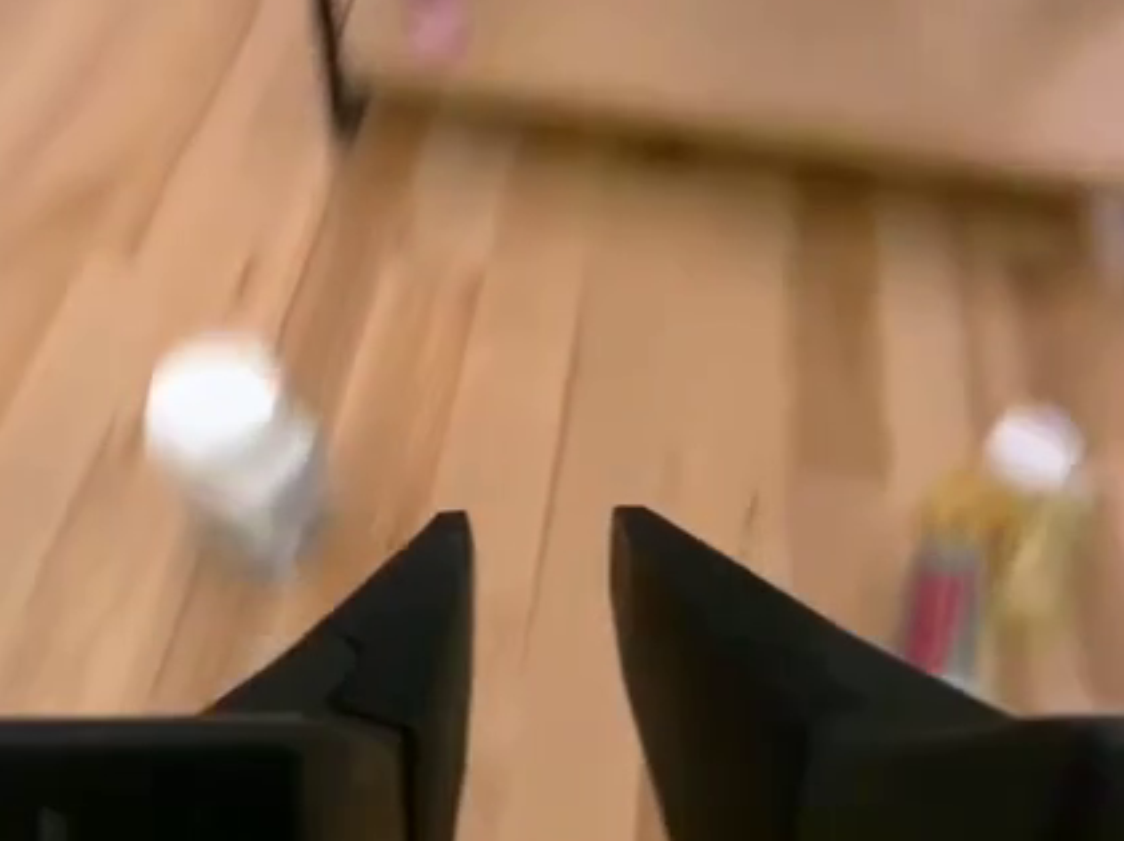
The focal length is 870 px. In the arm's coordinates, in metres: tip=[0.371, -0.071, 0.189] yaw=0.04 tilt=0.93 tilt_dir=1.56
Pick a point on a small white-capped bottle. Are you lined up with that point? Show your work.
Small white-capped bottle: pixel (228, 433)
Spot straight below the gripper: (454, 797)
Offset right in the picture ≈ -0.070 m
Offset up in the picture ≈ 0.082 m
Picture right, in the arm's axes = (cos(yaw), sin(yaw)) = (cos(0.04), sin(0.04)) = (0.999, 0.040)
Picture up, in the arm's axes = (-sin(yaw), cos(yaw)) = (-0.040, 0.999)
Move = offset right × picture right + offset up × picture up = -0.070 × (0.999, 0.040) + 0.082 × (-0.040, 0.999) = (-0.073, 0.079) m
Goal = tip + move = (0.371, -0.071) + (-0.073, 0.079) = (0.298, 0.008) m
Distance to move = √((-0.073)² + 0.079²) = 0.108 m
Lined up (within 0.02 m)? 0.108 ≥ 0.02, so no
